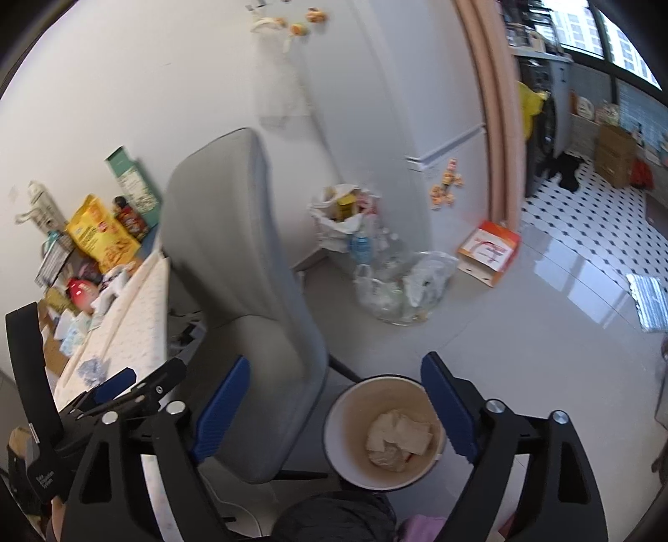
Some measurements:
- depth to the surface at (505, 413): 2.5 inches
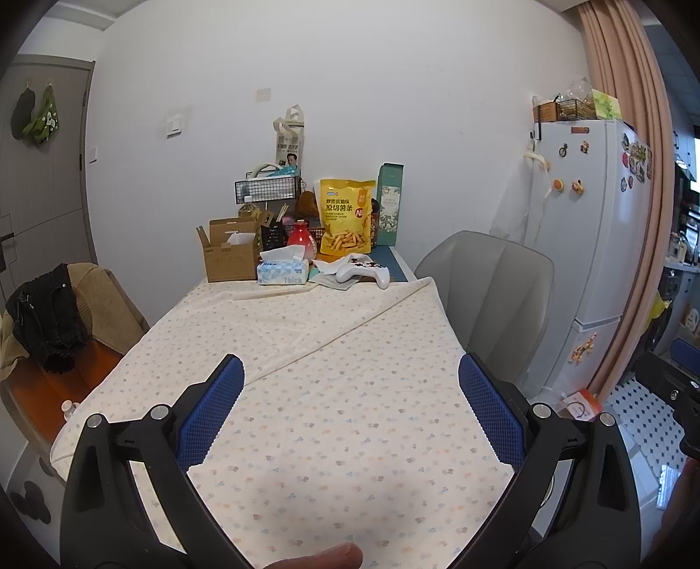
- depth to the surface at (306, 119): 39.7 inches
